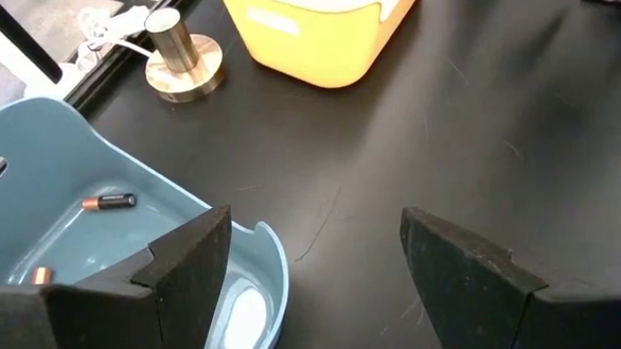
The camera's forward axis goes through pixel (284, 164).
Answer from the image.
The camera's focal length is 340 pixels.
(1) Estimate the position of the dark battery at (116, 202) with respect to the gripper's fingertips: three numbers x, y, z in mm, camera axes x right, y down, z forward.
Solution: -186, 19, 245
